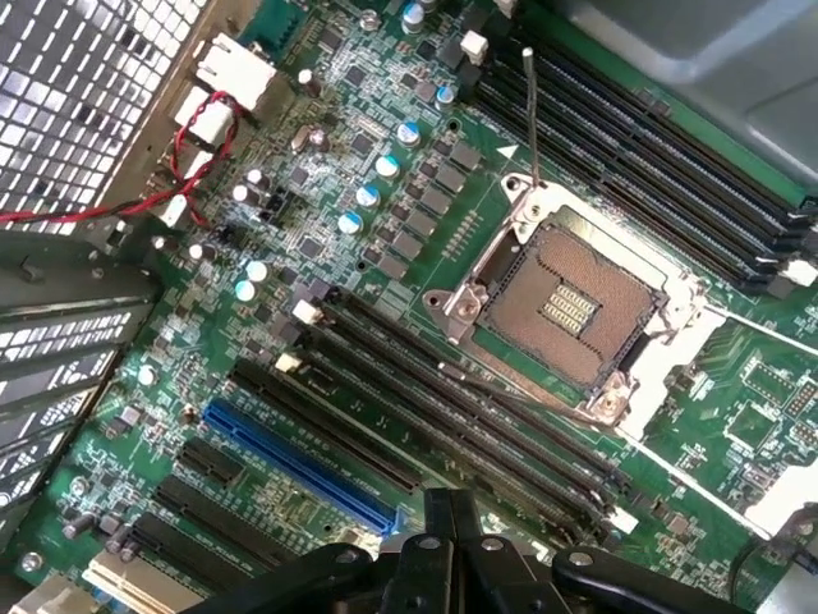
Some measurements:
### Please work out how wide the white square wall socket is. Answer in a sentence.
No white square wall socket in view, so I can't say.

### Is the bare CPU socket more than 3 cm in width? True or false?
True

